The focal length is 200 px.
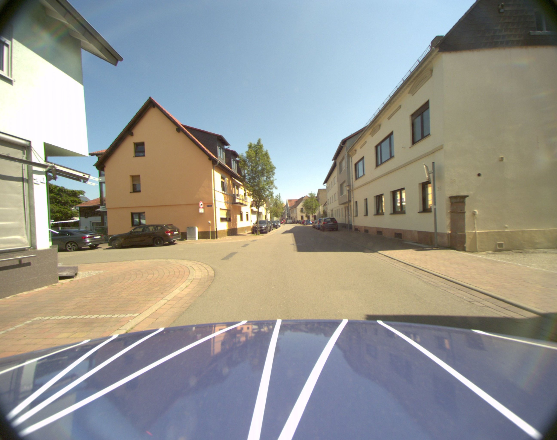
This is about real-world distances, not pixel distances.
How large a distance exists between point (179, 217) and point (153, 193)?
301 centimetres

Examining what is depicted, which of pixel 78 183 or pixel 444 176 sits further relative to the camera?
pixel 444 176

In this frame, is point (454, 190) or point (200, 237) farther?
point (200, 237)

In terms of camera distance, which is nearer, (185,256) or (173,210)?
(185,256)

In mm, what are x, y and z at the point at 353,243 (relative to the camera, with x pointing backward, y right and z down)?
(-8972, 3398, 958)

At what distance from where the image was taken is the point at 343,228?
58.7 ft

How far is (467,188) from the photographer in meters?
7.57

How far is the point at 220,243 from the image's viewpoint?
45.9 feet

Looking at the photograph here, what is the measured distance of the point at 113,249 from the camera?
12838mm

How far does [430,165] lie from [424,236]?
10.9ft

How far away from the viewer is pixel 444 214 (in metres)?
8.20

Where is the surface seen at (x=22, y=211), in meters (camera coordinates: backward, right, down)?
(-4.61, -6.06, -0.25)

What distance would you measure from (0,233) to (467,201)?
14180 mm

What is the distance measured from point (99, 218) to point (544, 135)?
3762 centimetres

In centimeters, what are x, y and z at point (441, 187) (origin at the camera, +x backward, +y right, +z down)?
(-827, 683, -146)

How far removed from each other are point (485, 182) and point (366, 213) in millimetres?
8986

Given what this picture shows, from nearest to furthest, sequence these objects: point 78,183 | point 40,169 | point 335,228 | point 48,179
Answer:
point 40,169
point 48,179
point 78,183
point 335,228

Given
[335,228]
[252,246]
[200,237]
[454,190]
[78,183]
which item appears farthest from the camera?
[335,228]

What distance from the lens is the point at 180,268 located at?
6881 millimetres

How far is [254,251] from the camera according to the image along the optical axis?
32.0 feet

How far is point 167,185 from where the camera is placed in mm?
16935

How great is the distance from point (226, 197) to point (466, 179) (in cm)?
1688

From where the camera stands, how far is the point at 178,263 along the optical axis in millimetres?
7963
